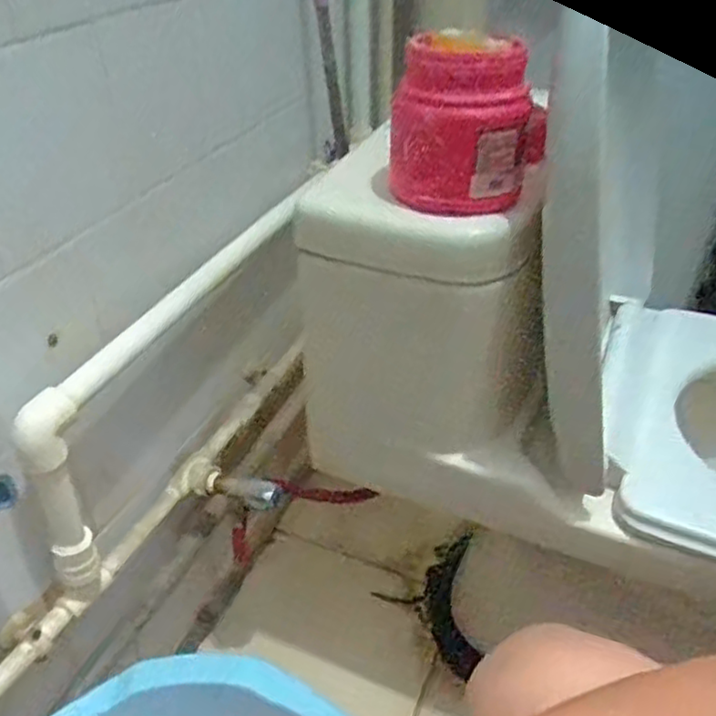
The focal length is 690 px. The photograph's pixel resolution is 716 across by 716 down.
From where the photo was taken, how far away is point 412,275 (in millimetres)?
528

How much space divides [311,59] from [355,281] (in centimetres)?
48.2

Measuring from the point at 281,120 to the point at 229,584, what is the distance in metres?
0.665

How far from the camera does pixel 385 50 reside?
101.4 cm

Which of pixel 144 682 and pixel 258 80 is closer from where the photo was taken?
pixel 144 682

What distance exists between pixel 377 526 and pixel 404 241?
63.6 cm

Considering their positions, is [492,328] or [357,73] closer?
[492,328]

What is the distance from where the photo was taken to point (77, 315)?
61.3cm

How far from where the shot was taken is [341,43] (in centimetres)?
104.1

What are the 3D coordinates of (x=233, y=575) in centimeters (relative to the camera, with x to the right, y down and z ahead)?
(-15.6, 27.2, 86.8)

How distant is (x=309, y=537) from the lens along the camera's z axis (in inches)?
42.79

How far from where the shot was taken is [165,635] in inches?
32.75

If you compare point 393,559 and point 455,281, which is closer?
point 455,281

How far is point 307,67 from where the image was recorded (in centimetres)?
92.5

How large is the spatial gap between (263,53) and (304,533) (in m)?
0.712

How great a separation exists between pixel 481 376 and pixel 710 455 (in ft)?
1.424

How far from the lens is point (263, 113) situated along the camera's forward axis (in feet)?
3.427

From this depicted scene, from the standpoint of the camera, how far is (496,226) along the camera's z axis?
0.507 metres

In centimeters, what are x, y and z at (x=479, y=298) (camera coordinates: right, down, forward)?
(9.2, -4.5, 52.1)

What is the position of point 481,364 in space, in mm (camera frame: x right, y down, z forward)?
(100, 6, 561)

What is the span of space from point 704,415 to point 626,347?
121 millimetres

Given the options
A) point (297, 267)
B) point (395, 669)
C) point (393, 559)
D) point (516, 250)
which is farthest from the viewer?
point (393, 559)

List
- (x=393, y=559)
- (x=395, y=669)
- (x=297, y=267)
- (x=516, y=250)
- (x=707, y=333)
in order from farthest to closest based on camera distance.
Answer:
(x=393, y=559)
(x=395, y=669)
(x=707, y=333)
(x=297, y=267)
(x=516, y=250)
